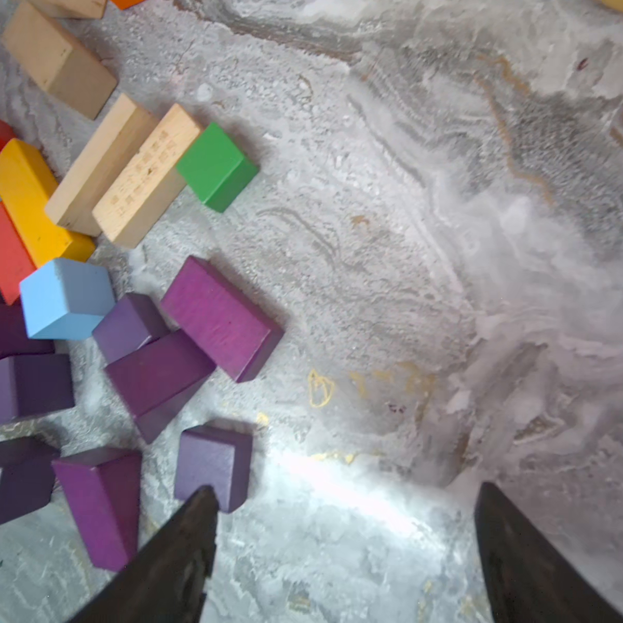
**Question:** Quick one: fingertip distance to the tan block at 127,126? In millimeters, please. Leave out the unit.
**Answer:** 198

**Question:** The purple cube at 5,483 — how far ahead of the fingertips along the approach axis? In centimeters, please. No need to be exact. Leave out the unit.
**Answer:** 6

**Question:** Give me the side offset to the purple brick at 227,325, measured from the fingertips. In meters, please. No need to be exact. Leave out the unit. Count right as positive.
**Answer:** -0.05

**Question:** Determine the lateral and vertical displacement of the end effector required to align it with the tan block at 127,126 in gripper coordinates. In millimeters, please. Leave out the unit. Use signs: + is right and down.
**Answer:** (-113, -84)

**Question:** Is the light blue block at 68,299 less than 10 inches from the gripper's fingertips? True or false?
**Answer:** true

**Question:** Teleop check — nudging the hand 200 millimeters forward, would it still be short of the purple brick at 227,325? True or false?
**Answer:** false

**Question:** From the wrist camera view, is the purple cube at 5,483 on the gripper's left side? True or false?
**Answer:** true

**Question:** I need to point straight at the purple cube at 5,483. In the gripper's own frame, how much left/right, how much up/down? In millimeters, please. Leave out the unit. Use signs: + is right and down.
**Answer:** (-175, 71)

